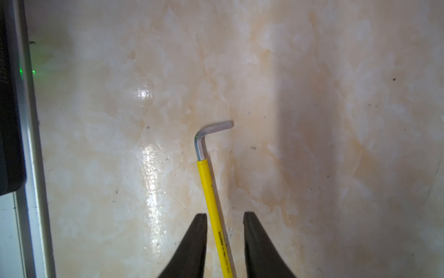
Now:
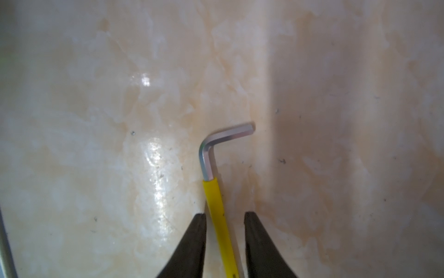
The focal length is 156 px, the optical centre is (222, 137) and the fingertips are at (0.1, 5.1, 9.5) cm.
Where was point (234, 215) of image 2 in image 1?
[220, 188]
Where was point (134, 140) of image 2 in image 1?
[149, 133]
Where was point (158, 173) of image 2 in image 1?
[165, 156]
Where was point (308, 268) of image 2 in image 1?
[276, 230]
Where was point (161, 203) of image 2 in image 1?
[166, 179]
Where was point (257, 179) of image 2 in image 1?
[235, 161]
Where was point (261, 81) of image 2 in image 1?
[237, 93]
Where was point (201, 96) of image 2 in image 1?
[196, 102]
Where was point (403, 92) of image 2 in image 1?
[332, 100]
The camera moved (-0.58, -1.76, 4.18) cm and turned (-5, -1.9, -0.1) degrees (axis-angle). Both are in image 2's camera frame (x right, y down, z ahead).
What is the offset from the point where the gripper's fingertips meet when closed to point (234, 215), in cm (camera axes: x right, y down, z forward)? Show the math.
In image 1: (220, 188)
Lens distortion: small
Corrected for the turn = (220, 188) rotated by (5, 1.9, 0.1) degrees = (225, 173)
Disparity in y = 173 − 215 = -42 px
Pixels from centre = 173 − 137 = 36 px
Depth = (focal length × move down − pixels from centre × move ahead) ÷ disparity = (156 × (-1.76) − 36 × 4.18) ÷ (-42) = (-274.56 − 150.48) ÷ (-42) = -425.04 ÷ (-42) = 10.1 cm
Right of the camera ≈ 0.8 cm
Down from the camera ≈ 4.8 cm
From the fingertips = (right, down, depth) − fingertips = (0.8, 4.8, 10.1) − (0.1, 5.1, 9.5) = (0.7, -0.3, 0.6) cm
Would the fingertips close on that exact spot? maybe
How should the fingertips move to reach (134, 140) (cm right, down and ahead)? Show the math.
In image 1: (149, 133)
Lens distortion: small
Corrected for the turn = (149, 133) rotated by (5, 1.9, 0.1) degrees = (155, 119)
Disparity in x = 155 − 134 = 21 px
Pixels from centre = 155 − 222 = -67 px
Depth = (focal length × move right − pixels from centre × move ahead) ÷ disparity = (156 × (-0.58) − (-67) × 4.18) ÷ 21 = (-90.48 − (-280.06)) ÷ 21 = 189.58 ÷ 21 = 9.0 cm
Right of the camera = (x − centre x) × depth ÷ focal length = (134 − 222) × 9.0 ÷ 156 = -5.1 cm
Down from the camera = (y − centre y) × depth ÷ focal length = (140 − 137) × 9.0 ÷ 156 = 0.2 cm
From the fingertips = (right, down, depth) − fingertips = (-5.1, 0.2, 9.0) − (0.1, 5.1, 9.5) = (-5.2, -4.9, -0.5) cm
Would the fingertips close on that exact spot? no
